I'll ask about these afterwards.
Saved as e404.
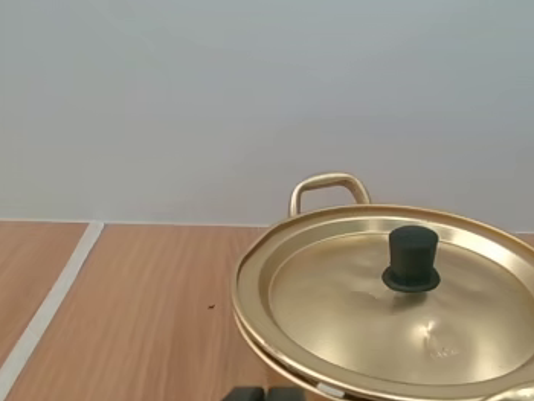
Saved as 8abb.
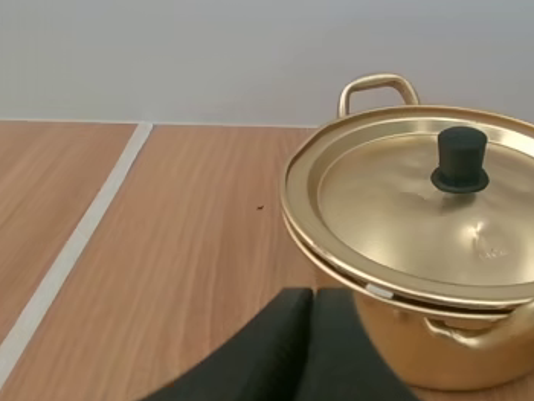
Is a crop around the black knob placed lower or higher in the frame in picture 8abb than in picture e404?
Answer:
higher
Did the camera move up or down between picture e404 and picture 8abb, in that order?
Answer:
down
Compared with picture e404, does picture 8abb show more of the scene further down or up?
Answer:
down
